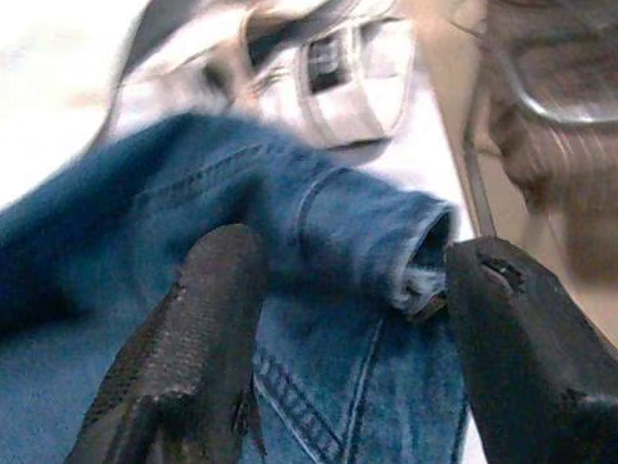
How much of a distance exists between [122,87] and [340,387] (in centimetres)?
21.8

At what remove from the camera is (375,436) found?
15.5 centimetres

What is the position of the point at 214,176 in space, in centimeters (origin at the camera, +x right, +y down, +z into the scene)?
(-2.8, -1.7, 15.4)

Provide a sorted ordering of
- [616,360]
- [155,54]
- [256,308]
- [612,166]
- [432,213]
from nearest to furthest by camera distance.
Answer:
1. [616,360]
2. [256,308]
3. [432,213]
4. [155,54]
5. [612,166]

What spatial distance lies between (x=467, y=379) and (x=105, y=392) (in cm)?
5.9

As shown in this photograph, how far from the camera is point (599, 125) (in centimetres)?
69.1

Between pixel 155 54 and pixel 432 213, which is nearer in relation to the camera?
pixel 432 213

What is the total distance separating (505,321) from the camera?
7.4 centimetres

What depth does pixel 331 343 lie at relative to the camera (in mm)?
163

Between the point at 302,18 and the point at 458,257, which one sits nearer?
the point at 458,257

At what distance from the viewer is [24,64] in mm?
281

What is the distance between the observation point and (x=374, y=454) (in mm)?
154

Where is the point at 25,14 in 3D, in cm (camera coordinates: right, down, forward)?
(-15.5, -11.9, 27.3)

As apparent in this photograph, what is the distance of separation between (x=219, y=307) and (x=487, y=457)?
49mm

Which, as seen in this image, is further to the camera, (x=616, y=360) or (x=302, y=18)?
(x=302, y=18)

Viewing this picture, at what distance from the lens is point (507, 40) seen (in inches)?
32.21

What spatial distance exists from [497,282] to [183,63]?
23.6 cm

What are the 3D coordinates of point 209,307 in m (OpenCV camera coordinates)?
(-0.014, 0.011, 0.072)

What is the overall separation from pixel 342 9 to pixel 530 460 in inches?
12.96

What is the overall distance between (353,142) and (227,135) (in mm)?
149

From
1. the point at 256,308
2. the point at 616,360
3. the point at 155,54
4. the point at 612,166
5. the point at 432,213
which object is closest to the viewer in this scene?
the point at 616,360

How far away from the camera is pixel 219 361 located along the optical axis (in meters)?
0.068

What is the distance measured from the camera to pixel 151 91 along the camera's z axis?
0.286 meters
